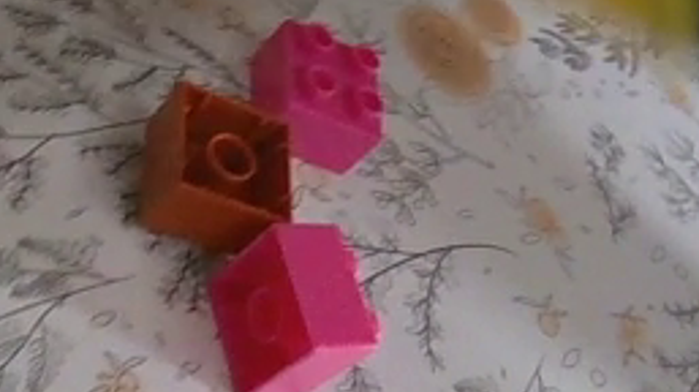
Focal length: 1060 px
Vertical direction in the photo, the magenta brick at (295, 317) to the brown-orange lego at (216, 189): up.
To reach the horizontal middle of the picture, the brown-orange lego at (216, 189) must slide right.
